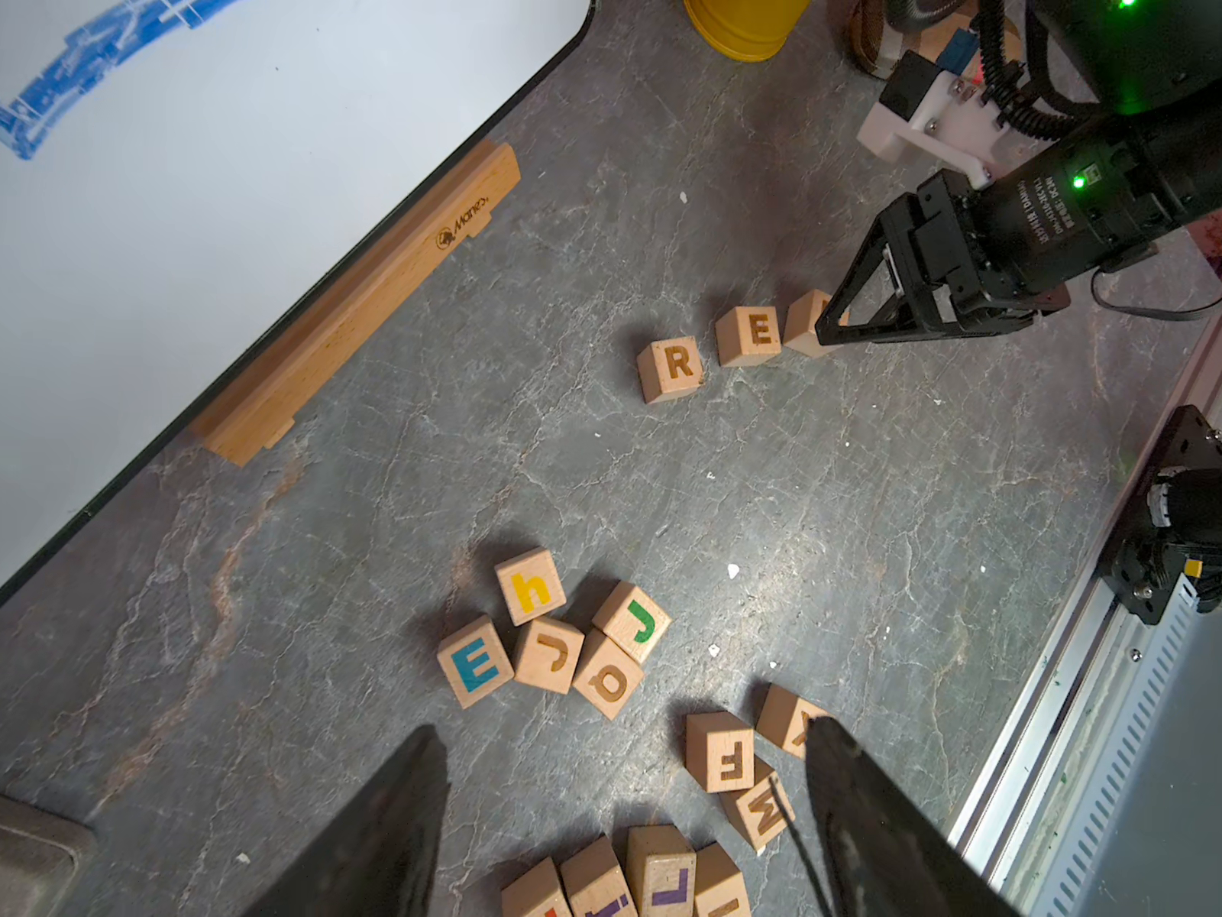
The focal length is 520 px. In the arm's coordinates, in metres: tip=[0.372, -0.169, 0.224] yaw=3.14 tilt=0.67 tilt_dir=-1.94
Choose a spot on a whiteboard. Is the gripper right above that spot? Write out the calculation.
Whiteboard: at (150, 157)
Spot straight below the gripper: (531, 614)
Gap right in the image ≈ -0.132 m
Gap up in the image ≈ 0.150 m
Image right, in the arm's axes = (cos(yaw), sin(yaw)) = (cos(3.14), sin(3.14)) = (-1.000, 0.002)
Image up, in the arm's axes = (-sin(yaw), cos(yaw)) = (-0.002, -1.000)
Move = gap right · image right + gap up · image up = -0.132 · (-1.000, 0.002) + 0.150 · (-0.002, -1.000) = (0.132, -0.150) m
New position = tip + move = (0.372, -0.169) + (0.132, -0.150) = (0.504, -0.319) m
Length of the move = √(0.132² + (-0.150)²) = 0.200 m
Lined up (within 0.02 m)? 0.200 ≥ 0.02, so no
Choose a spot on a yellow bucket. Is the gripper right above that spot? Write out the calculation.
Yellow bucket: at (751, 36)
Spot straight below the gripper: (531, 614)
Gap right in the image ≈ 0.147 m
Gap up in the image ≈ 0.367 m
Image right, in the arm's axes = (cos(yaw), sin(yaw)) = (cos(3.14), sin(3.14)) = (-1.000, 0.002)
Image up, in the arm's axes = (-sin(yaw), cos(yaw)) = (-0.002, -1.000)
Move = gap right · image right + gap up · image up = 0.147 · (-1.000, 0.002) + 0.367 · (-0.002, -1.000) = (-0.148, -0.367) m
New position = tip + move = (0.372, -0.169) + (-0.148, -0.367) = (0.224, -0.536) m
Length of the move = √((-0.148)² + (-0.367)²) = 0.396 m
Lined up (within 0.02 m)? 0.396 ≥ 0.02, so no
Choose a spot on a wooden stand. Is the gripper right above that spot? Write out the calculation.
Wooden stand: at (242, 425)
Spot straight below the gripper: (531, 614)
Gap right in the image ≈ -0.124 m
Gap up in the image ≈ 0.081 m
Image right, in the arm's axes = (cos(yaw), sin(yaw)) = (cos(3.14), sin(3.14)) = (-1.000, 0.002)
Image up, in the arm's axes = (-sin(yaw), cos(yaw)) = (-0.002, -1.000)
Move = gap right · image right + gap up · image up = -0.124 · (-1.000, 0.002) + 0.081 · (-0.002, -1.000) = (0.124, -0.081) m
New position = tip + move = (0.372, -0.169) + (0.124, -0.081) = (0.496, -0.250) m
Length of the move = √(0.124² + (-0.081)²) = 0.148 m
Lined up (within 0.02 m)? 0.148 ≥ 0.02, so no
